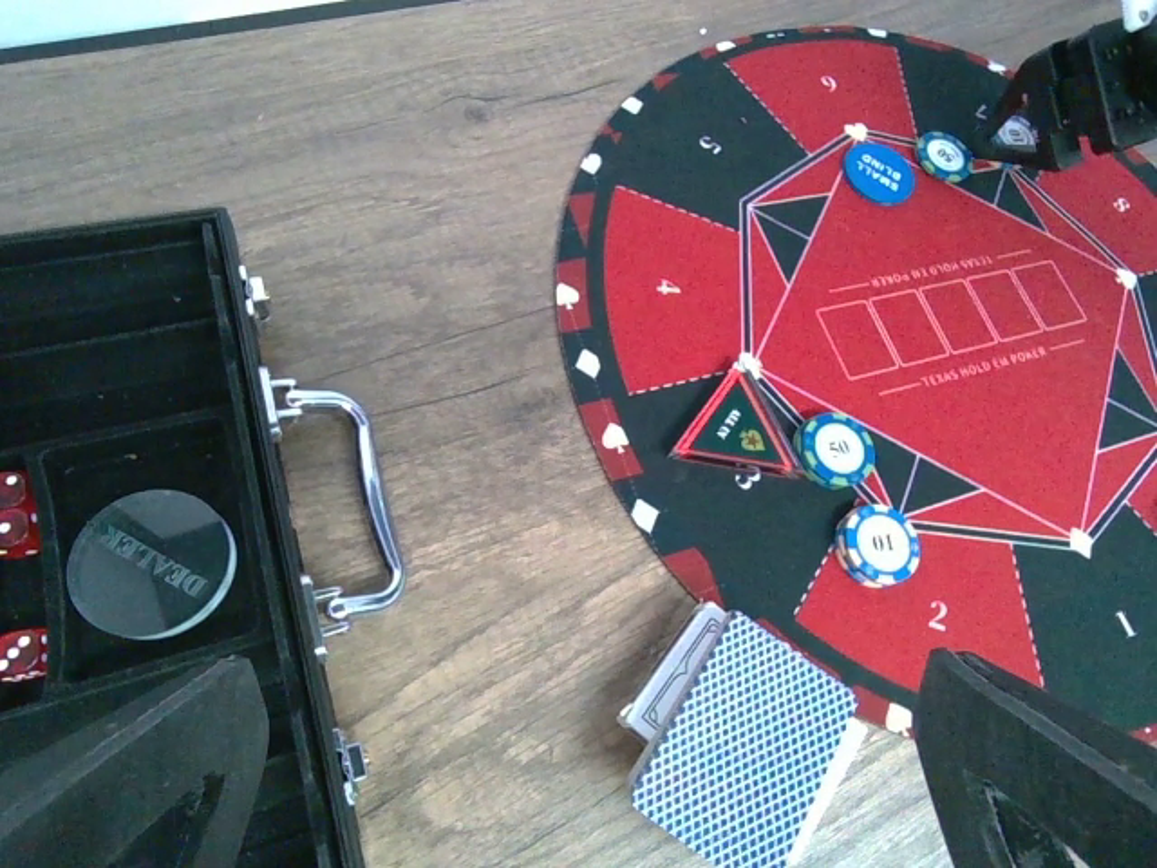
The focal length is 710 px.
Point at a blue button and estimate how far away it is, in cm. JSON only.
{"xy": [881, 176], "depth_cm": 45.4}
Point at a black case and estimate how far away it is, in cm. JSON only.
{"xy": [134, 380], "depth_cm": 31.4}
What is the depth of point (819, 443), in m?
0.365
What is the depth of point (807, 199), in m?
0.439
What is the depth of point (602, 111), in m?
0.438
